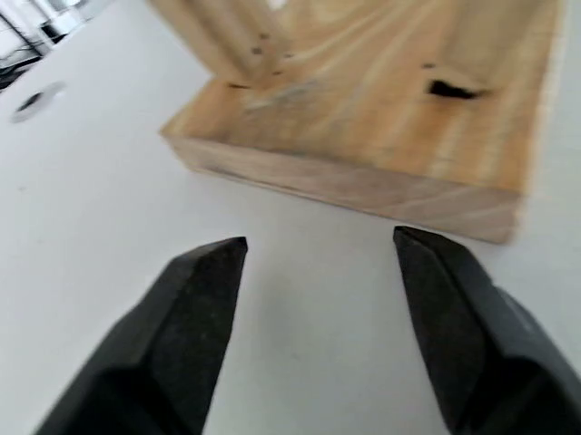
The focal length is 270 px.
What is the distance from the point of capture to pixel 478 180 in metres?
0.08

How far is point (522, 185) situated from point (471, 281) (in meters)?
0.04

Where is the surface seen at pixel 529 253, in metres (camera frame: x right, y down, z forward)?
(0.072, 0.007, 0.088)

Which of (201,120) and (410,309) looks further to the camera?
(201,120)

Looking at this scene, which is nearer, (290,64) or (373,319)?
(373,319)

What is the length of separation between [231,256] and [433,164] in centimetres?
7.0

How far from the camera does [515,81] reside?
0.314ft

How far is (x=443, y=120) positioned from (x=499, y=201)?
1.35 inches

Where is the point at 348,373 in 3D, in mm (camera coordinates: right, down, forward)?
(14, 44, 86)

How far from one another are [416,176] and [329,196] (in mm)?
40

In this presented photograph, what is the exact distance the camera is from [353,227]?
0.367 feet

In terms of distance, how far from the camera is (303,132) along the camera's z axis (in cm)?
11.5

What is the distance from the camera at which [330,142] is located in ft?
0.35

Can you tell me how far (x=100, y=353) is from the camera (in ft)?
0.18

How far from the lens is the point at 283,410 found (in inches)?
3.30

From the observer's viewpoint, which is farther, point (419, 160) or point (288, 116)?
point (288, 116)

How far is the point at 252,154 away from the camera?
0.12 meters

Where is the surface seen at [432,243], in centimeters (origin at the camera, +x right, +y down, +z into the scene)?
(3.4, 0.3, 7.2)

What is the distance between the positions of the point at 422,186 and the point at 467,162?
14 millimetres

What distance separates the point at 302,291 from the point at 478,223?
0.06 meters

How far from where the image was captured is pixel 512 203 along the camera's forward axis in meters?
0.08
